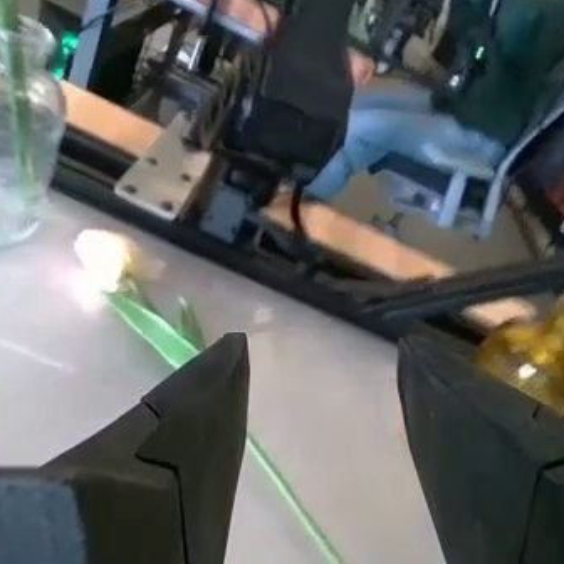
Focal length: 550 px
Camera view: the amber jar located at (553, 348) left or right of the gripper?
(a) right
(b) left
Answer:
(a) right
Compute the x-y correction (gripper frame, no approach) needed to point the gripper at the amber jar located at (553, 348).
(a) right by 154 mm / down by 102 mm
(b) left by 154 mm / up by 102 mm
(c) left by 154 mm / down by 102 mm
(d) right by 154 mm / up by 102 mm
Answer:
(a) right by 154 mm / down by 102 mm
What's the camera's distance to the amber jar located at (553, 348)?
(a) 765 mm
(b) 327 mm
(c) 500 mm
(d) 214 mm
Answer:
(b) 327 mm
